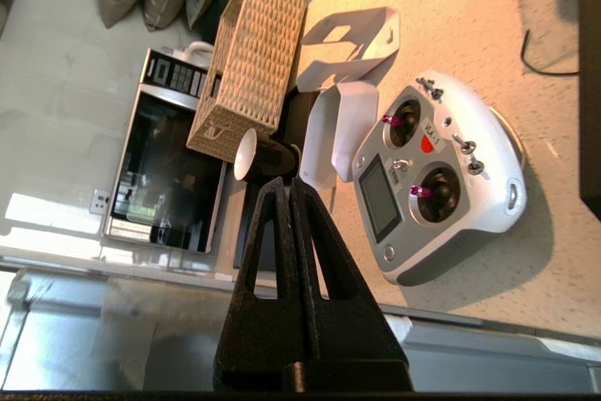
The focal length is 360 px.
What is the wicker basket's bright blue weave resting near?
The basket's weave isn't bright blue; it is a tan, straw-like colour.
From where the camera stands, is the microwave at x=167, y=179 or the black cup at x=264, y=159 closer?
the black cup
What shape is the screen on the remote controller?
Rectangular
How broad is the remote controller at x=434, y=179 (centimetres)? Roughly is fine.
roughly 15 centimeters
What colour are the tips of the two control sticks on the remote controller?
The stick tips are pink or magenta.
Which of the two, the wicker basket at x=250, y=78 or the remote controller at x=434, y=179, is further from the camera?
the wicker basket
